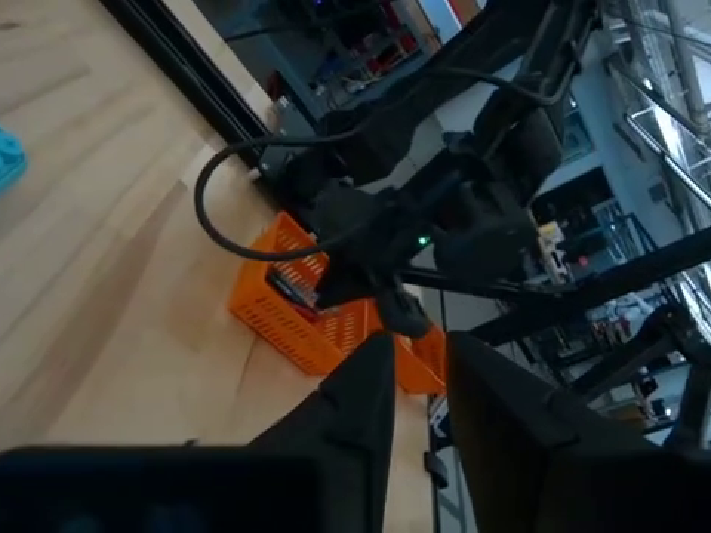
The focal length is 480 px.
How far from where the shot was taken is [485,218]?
35.3 cm

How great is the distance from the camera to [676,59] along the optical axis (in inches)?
155.40

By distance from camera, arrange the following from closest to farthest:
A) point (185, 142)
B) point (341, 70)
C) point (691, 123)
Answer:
point (185, 142), point (341, 70), point (691, 123)

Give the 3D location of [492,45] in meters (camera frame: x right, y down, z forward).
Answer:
(0.153, -0.246, 0.526)

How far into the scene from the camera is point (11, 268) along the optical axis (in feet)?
0.987

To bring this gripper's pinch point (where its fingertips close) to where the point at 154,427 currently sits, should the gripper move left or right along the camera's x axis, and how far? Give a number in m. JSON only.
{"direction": "left", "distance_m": 0.153}

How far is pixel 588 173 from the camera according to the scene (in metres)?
4.292

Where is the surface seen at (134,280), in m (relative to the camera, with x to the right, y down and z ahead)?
(-0.169, 0.011, 0.375)

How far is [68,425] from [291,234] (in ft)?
0.924

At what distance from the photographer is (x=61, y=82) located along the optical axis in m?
0.401

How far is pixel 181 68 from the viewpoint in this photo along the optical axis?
20.97 inches

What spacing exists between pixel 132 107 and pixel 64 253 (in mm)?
189

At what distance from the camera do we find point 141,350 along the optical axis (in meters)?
0.352

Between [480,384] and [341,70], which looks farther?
[341,70]

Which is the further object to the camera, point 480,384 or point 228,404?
point 228,404

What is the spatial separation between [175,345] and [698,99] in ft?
16.371

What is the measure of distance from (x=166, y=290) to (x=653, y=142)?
4876 millimetres

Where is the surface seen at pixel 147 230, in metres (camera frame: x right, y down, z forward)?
(-0.173, -0.030, 0.408)

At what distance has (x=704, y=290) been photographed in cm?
437.8

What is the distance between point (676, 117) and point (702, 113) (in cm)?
21.6

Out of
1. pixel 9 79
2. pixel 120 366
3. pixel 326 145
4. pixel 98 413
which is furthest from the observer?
pixel 326 145

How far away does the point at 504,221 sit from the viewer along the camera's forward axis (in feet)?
1.154

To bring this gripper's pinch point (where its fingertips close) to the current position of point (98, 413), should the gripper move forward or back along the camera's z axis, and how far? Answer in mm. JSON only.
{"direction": "forward", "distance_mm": 197}

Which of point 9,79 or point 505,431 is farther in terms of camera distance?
point 9,79

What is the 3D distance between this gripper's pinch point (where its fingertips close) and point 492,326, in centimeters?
66.0

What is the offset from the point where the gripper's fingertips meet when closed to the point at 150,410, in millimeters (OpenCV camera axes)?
(-157, 80, 228)

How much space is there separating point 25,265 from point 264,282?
0.174m
